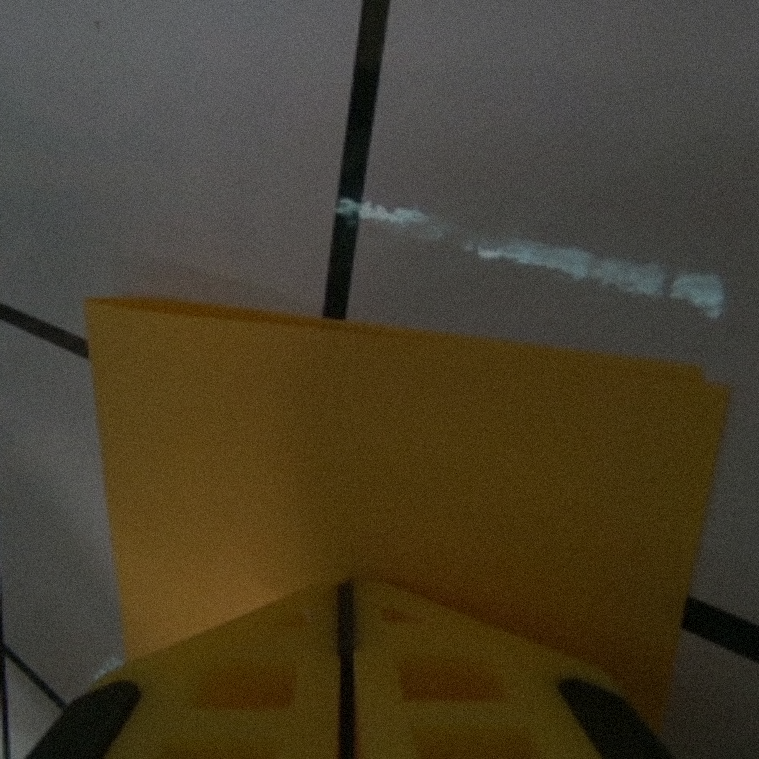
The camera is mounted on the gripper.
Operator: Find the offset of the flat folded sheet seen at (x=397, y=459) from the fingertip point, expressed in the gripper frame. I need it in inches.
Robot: Right: 0.3 in, up: 1.0 in, forward: 0.1 in.
